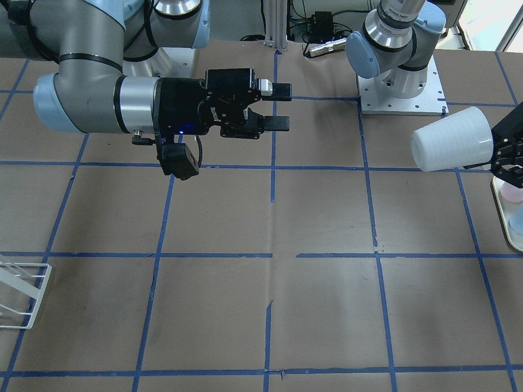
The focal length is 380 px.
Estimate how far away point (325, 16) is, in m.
2.295
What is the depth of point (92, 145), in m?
0.980
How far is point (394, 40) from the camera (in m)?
0.862
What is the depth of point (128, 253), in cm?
83.8
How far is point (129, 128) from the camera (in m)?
0.501
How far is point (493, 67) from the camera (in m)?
1.207
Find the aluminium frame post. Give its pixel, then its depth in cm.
(275, 11), 109.2 cm
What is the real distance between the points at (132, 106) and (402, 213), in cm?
65.2
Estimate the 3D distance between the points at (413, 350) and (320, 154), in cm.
51.5
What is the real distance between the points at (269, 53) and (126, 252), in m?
0.716
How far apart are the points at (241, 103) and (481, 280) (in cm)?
67.0
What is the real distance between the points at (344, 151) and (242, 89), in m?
0.585
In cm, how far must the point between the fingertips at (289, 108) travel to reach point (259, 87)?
7.0
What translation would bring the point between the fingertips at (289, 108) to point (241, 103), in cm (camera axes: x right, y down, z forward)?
-5.8, 0.5, -4.8
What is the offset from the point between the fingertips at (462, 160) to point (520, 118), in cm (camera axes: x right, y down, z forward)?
6.0, -5.0, -3.7
